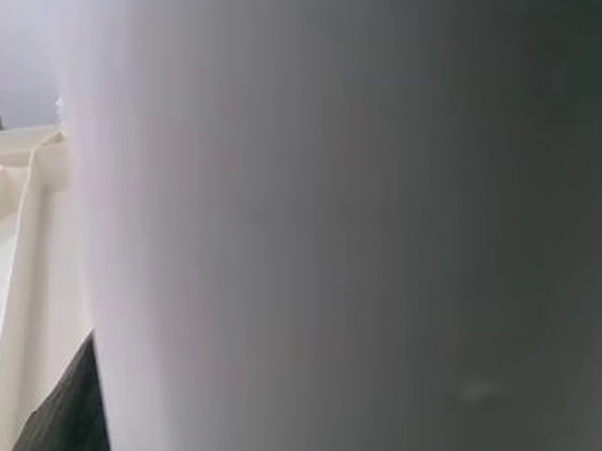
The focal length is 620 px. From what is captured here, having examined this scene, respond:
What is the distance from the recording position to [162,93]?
0.05m

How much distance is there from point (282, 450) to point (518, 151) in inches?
1.26

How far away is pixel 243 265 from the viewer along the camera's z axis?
0.05 m

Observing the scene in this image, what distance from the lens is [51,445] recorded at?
62 mm

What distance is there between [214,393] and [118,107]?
1.12 inches

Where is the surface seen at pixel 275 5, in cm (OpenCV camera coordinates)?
(-0.2, -1.6, 4.5)

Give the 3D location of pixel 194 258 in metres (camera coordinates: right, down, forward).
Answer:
(-0.009, 0.003, 0.052)

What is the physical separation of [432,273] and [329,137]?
0.044 feet

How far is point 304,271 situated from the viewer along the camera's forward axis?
0.163 ft

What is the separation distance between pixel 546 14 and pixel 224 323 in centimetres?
3.4

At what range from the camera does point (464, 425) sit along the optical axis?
0.182ft

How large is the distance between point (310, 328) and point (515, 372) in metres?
0.02

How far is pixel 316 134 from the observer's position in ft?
0.15

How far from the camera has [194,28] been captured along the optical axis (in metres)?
0.05

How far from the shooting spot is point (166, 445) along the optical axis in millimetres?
59

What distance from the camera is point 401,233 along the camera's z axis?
4.8 centimetres

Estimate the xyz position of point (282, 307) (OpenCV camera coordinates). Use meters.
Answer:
(-0.002, 0.007, 0.051)
